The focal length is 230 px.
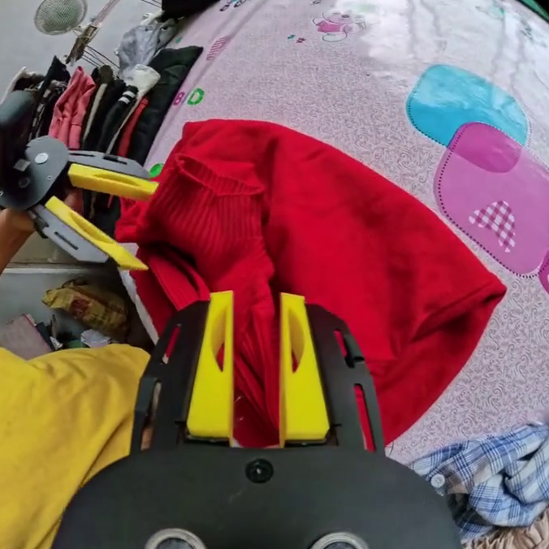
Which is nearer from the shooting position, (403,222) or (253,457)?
(253,457)

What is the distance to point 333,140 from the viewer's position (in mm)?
218

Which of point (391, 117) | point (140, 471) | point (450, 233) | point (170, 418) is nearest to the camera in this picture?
point (140, 471)

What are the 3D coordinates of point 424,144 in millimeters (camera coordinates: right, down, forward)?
(143, -124, 173)

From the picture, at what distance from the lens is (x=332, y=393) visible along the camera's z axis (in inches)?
2.68

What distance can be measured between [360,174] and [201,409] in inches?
7.79

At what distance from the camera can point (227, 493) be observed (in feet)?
0.113

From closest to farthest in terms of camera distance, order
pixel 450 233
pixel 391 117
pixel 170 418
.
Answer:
pixel 170 418
pixel 450 233
pixel 391 117

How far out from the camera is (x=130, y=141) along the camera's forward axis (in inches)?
16.28

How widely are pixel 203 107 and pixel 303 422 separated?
1.470 feet

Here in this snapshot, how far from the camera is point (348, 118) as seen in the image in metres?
0.211

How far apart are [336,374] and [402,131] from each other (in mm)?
231

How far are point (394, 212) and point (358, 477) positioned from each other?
0.174m

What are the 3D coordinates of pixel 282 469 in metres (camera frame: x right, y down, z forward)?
(0.003, 0.045, 0.041)

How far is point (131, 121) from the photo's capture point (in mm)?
394

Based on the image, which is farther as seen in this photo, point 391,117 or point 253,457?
point 391,117

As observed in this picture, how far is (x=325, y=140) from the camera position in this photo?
223mm

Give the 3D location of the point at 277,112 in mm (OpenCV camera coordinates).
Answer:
(8, -208, 255)

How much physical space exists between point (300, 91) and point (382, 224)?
0.686 ft

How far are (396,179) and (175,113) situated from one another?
434 mm

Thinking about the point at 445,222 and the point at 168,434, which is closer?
the point at 168,434

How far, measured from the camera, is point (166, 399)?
0.060 m

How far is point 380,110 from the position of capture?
194mm
